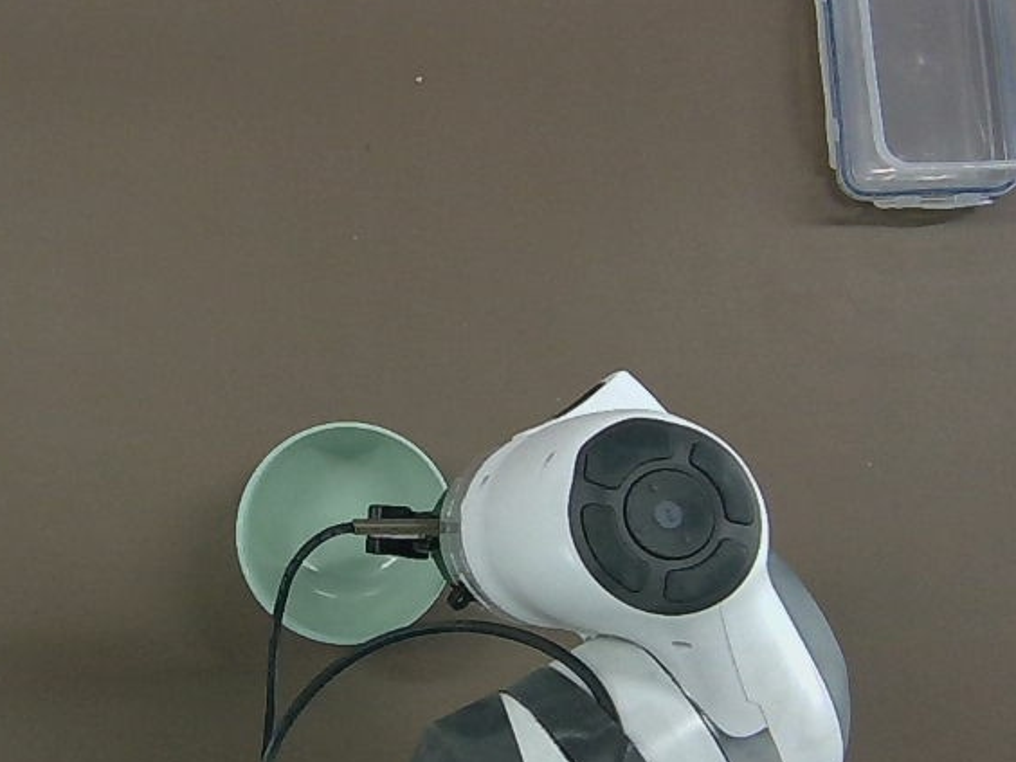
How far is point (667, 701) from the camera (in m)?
0.455
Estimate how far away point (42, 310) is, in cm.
87.4
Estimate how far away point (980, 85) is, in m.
0.880
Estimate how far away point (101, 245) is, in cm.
87.8
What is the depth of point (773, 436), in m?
0.854
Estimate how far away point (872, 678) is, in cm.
83.5
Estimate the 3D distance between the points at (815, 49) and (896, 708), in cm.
46.2
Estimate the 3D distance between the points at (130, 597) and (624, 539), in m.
0.494
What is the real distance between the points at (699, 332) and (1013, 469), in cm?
23.2
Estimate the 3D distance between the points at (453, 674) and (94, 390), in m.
0.315
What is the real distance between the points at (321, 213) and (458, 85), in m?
0.135
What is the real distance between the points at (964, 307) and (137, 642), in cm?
62.4
